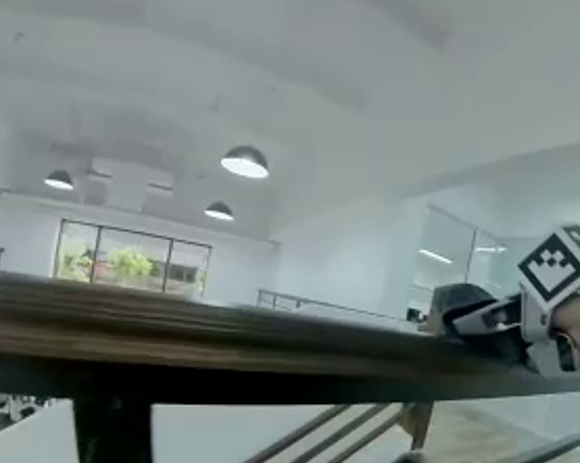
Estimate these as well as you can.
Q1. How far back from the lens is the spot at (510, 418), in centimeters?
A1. 251.9 cm

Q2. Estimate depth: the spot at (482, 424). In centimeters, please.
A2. 236.6 cm

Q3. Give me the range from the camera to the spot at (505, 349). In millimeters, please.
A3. 285 mm

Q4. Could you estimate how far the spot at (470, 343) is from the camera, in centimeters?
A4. 31.6 cm

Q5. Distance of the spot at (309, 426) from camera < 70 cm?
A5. No

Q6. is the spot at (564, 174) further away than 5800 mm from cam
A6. No

